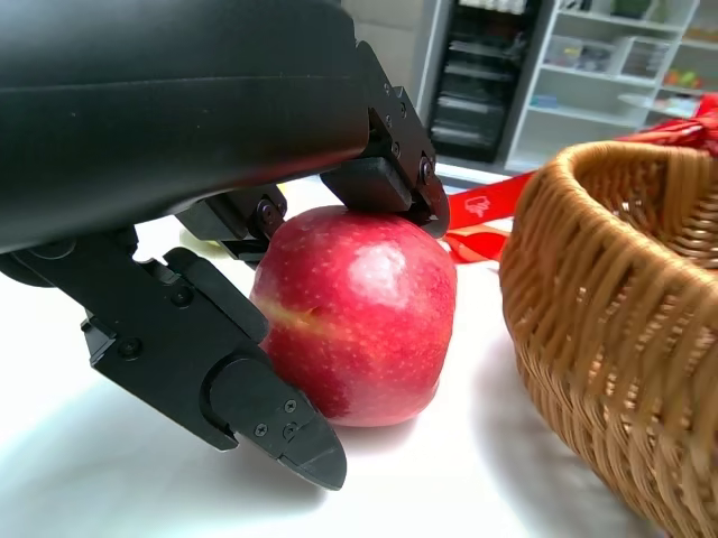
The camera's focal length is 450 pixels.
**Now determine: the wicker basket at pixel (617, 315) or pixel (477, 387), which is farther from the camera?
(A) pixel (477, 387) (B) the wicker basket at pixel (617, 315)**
(A) pixel (477, 387)

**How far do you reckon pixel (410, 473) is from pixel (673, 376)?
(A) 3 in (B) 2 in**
(A) 3 in

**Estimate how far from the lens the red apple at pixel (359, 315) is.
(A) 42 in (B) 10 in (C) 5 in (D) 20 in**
(C) 5 in

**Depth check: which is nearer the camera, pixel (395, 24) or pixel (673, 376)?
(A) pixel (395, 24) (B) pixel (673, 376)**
(B) pixel (673, 376)

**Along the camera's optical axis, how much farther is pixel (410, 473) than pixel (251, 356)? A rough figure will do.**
2 in

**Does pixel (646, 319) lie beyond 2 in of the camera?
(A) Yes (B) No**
(A) Yes

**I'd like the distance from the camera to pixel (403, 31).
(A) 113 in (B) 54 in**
(A) 113 in

